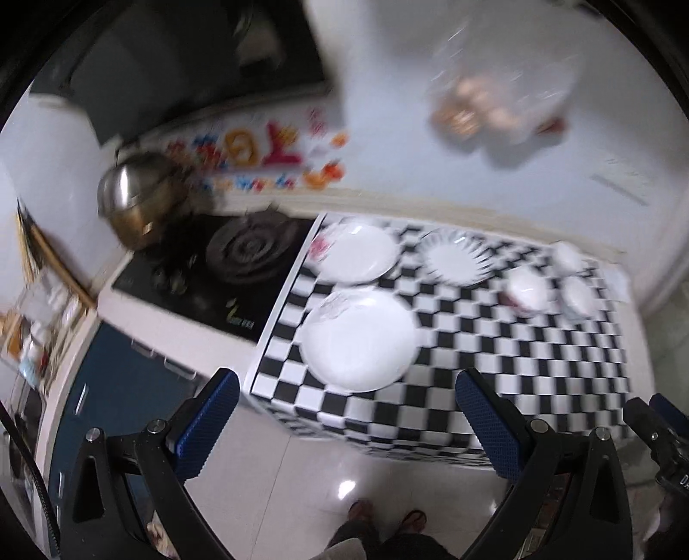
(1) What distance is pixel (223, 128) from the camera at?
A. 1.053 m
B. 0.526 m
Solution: B. 0.526 m
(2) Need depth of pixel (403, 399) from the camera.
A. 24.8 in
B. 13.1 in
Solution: B. 13.1 in
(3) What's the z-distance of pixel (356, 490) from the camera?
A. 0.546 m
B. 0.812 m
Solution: B. 0.812 m
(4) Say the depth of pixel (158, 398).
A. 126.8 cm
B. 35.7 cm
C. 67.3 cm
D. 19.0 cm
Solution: C. 67.3 cm
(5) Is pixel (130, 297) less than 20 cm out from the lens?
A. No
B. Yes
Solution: A. No
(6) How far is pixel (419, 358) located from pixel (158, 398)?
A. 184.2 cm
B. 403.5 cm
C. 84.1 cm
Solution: C. 84.1 cm
